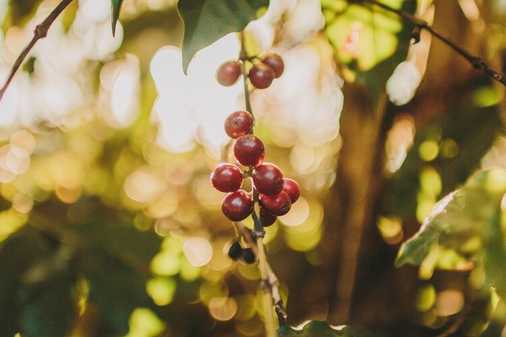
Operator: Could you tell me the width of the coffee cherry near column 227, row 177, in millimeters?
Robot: 14 millimetres
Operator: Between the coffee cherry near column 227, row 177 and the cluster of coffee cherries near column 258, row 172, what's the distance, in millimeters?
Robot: 15 millimetres
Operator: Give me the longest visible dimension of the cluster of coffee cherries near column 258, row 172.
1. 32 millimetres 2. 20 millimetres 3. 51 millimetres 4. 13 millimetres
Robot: 3.
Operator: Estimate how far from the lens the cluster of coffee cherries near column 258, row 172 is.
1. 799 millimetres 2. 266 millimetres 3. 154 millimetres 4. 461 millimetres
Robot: 2.
